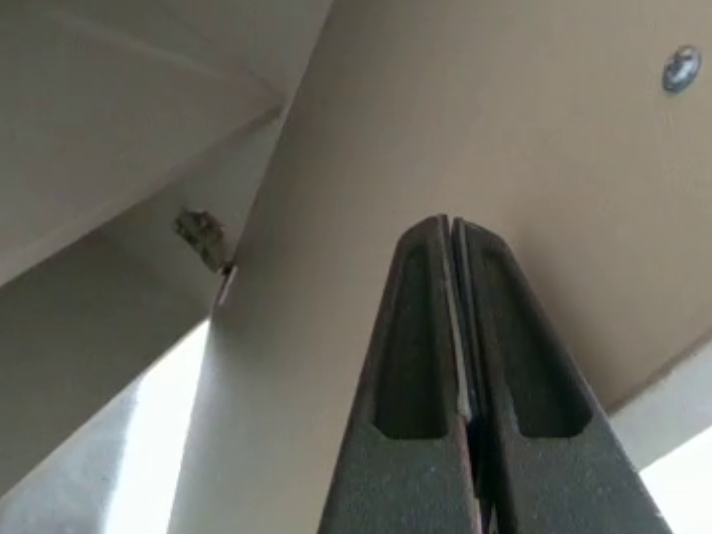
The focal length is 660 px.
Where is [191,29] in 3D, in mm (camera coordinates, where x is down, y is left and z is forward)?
(-180, 123, 508)

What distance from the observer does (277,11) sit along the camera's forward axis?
0.468m

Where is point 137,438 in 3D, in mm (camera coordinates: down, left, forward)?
(179, 226, 702)

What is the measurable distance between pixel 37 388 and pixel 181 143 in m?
0.284

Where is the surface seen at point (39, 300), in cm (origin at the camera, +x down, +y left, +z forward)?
(3.0, 28.7, 62.0)

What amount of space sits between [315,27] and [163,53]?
10.9cm

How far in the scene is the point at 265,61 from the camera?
0.494 meters

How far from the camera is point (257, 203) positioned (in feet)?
1.797

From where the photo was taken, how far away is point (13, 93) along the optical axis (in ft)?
1.253

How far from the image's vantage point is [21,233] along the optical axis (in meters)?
0.318

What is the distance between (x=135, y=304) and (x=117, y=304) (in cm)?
1.7

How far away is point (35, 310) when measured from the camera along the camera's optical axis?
0.611 meters

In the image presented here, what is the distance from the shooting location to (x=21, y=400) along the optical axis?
0.555m

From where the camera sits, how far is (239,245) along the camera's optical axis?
589mm

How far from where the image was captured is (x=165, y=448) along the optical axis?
0.717 meters

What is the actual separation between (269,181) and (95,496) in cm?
37.2
